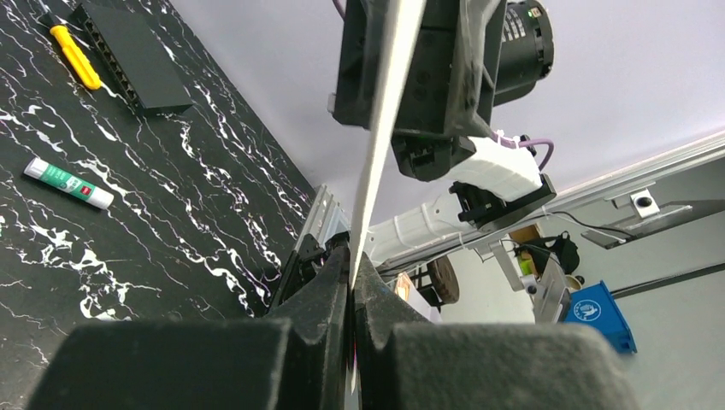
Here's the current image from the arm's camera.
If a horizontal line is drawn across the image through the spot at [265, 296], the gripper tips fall above it.
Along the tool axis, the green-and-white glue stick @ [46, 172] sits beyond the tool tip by 18.8 cm.
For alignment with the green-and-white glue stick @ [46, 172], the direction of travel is left.
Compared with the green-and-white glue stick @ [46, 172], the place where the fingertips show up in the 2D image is lower.
